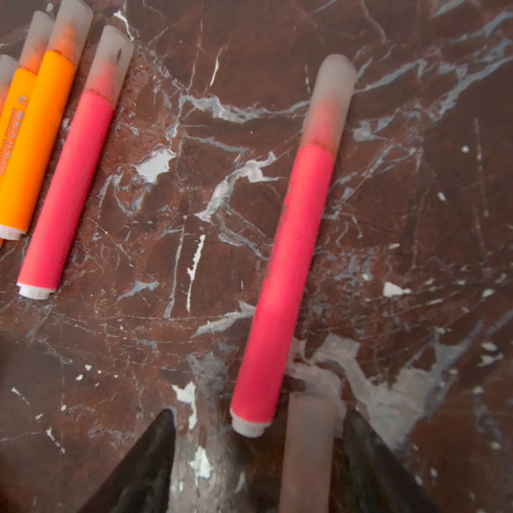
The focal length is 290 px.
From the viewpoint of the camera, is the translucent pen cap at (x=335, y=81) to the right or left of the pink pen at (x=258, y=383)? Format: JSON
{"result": "right"}
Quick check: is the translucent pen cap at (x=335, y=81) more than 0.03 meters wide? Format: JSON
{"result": false}
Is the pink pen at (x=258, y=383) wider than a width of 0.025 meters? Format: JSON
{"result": false}
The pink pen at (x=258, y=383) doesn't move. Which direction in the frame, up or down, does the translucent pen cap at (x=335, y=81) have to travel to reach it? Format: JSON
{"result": "down"}
